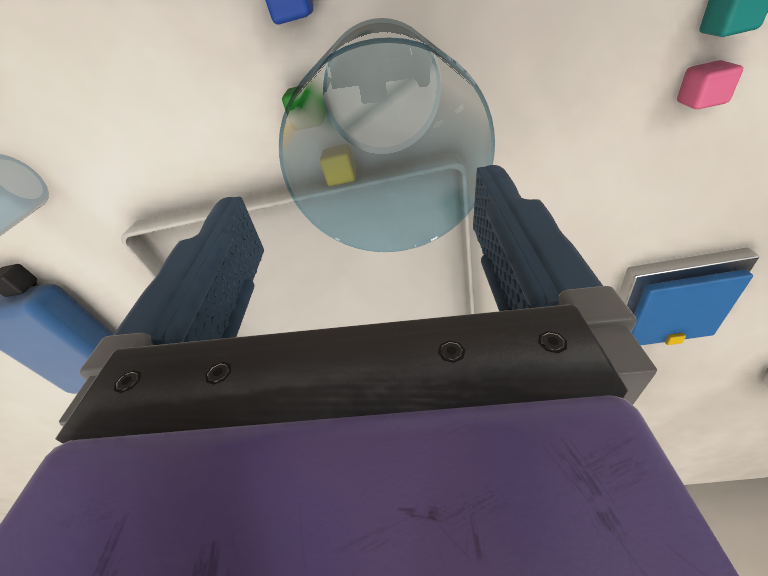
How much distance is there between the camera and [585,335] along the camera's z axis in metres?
0.062

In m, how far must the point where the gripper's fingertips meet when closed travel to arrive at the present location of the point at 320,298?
0.223

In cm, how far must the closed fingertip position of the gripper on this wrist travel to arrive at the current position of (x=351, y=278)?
19.7

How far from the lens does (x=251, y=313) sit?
374 mm

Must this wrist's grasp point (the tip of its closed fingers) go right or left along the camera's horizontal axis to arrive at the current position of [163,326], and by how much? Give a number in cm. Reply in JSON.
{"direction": "left", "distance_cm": 4.8}

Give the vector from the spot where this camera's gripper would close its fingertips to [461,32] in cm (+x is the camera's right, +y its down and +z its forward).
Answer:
(5.7, -12.5, 6.6)

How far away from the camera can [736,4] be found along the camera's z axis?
19.2cm

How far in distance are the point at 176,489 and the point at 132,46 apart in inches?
10.81

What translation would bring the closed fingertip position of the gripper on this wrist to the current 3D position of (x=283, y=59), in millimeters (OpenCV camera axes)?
(-55, -113, 73)

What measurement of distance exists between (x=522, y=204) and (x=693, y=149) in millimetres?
261

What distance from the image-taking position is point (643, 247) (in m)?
0.331

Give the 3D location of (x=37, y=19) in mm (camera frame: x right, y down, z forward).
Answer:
(-205, -159, 206)

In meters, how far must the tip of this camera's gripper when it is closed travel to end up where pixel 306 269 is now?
0.197

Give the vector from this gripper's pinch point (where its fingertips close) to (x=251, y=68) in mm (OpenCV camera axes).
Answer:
(-76, -109, 76)

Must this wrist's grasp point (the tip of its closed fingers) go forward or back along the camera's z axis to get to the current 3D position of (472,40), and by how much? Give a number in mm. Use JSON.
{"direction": "forward", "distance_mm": 69}

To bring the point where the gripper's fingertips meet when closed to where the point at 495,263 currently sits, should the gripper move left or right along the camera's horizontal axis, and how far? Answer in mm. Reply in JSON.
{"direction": "right", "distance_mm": 49}

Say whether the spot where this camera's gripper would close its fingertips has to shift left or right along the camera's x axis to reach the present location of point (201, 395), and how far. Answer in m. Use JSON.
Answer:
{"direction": "left", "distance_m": 0.023}

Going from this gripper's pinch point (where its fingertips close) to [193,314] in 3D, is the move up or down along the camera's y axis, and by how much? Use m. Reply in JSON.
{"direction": "down", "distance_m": 0.040}

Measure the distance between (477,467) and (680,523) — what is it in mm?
23

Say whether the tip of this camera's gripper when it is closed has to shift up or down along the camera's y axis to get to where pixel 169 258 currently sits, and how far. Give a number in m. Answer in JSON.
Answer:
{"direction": "down", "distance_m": 0.023}
